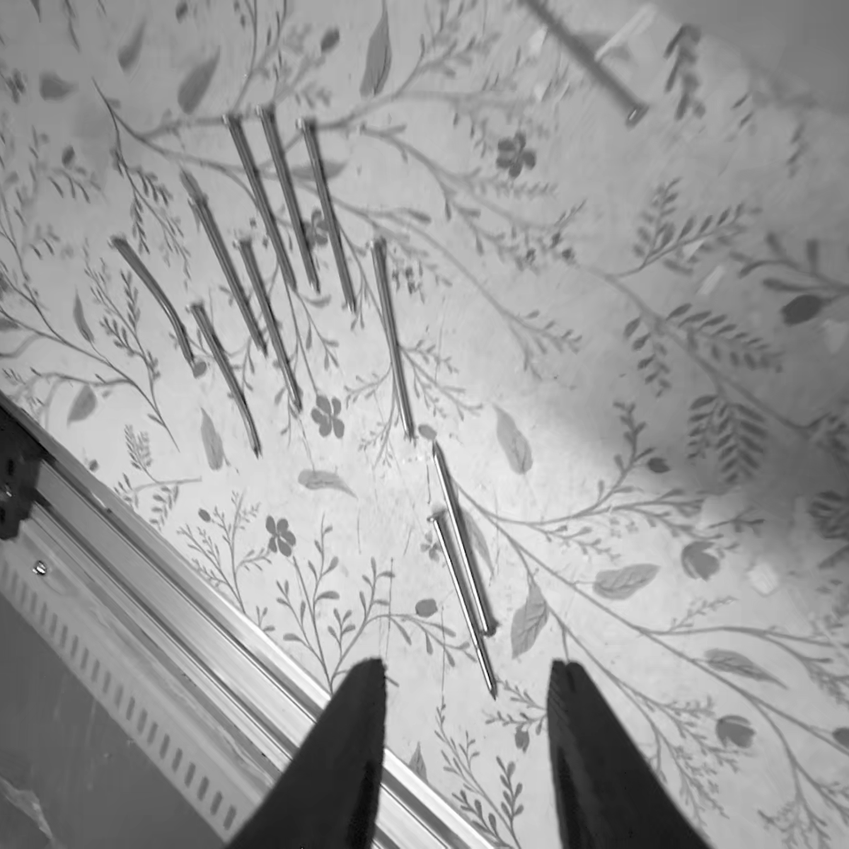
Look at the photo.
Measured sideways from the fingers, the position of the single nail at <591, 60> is 4cm right.
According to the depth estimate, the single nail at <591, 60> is 16cm from the camera.
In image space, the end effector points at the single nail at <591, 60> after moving up.
